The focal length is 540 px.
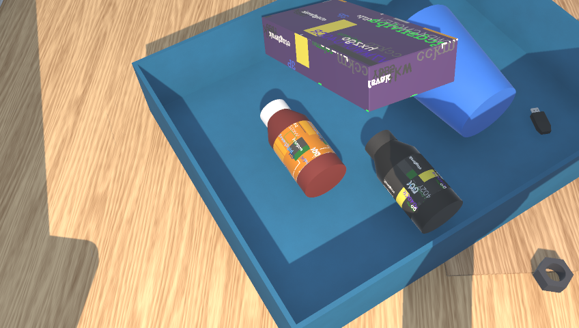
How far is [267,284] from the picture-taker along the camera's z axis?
15.82 inches

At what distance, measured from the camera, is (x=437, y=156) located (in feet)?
1.78

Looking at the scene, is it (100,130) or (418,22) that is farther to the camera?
(100,130)

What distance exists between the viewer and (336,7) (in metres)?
0.56

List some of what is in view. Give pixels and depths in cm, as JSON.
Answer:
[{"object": "plug", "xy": [540, 121], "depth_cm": 55.5}, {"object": "bottle", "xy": [412, 182], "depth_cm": 47.9}, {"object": "box", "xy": [360, 52], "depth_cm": 44.3}]

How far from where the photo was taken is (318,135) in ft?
1.68

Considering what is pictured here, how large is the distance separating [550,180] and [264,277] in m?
0.26

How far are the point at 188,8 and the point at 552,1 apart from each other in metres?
0.41

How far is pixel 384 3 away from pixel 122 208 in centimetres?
38.8

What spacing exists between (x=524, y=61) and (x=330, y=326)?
1.239ft

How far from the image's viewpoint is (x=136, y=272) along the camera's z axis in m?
0.49

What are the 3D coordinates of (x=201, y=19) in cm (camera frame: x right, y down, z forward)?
(-10.7, -17.6, 66.2)

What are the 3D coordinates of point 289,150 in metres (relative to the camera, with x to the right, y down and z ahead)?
(0.000, -0.012, 0.504)

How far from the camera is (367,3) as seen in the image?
64.2cm

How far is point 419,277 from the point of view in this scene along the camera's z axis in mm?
478

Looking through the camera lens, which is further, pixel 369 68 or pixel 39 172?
pixel 39 172

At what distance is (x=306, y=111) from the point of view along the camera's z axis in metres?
0.58
